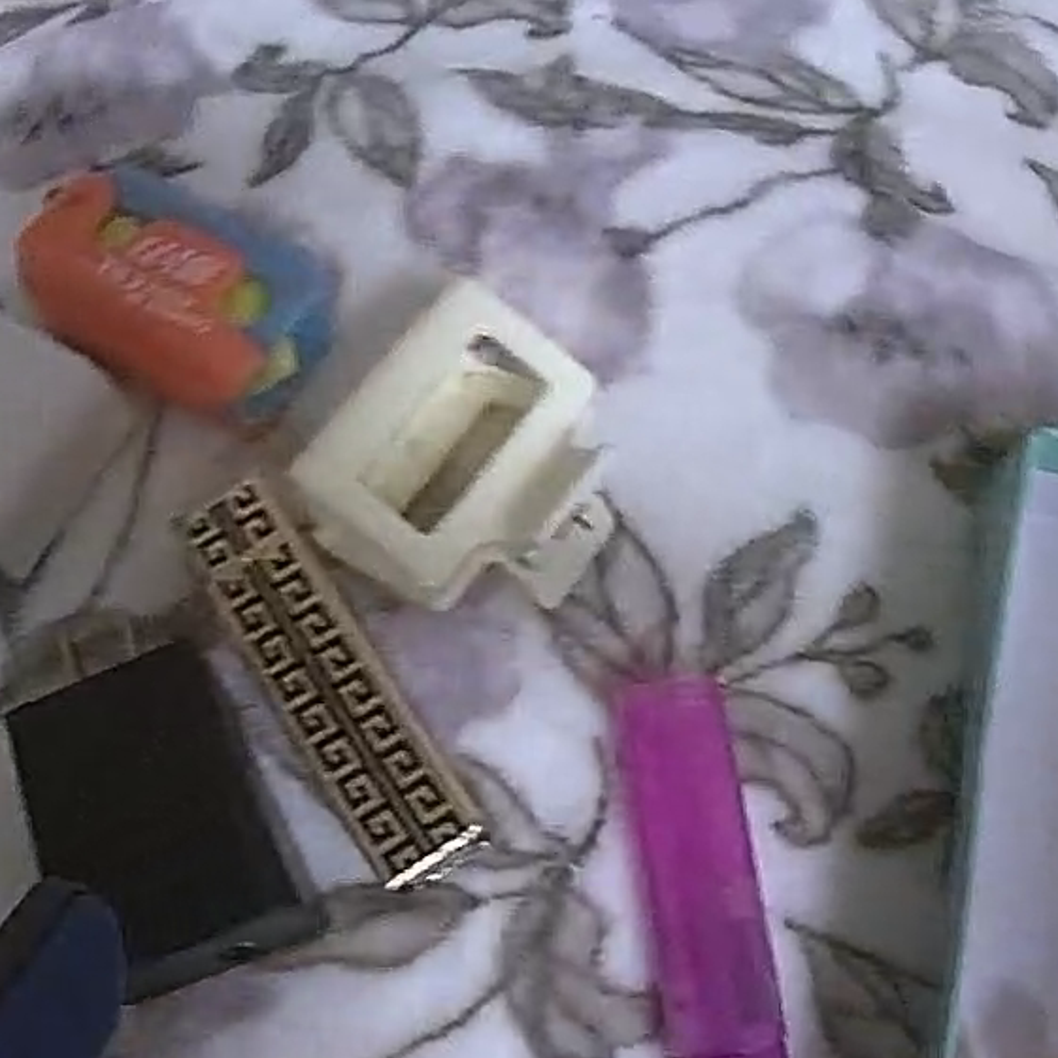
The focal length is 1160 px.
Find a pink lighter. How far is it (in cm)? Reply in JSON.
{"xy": [704, 909], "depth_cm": 18.7}
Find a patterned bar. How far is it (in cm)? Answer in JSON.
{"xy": [336, 706], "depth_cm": 19.2}
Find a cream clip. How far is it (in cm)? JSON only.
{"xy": [449, 446], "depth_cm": 20.1}
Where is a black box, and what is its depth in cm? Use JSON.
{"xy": [165, 821], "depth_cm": 17.0}
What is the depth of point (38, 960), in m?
0.090
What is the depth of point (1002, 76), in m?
0.270
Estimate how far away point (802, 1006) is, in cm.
18.9
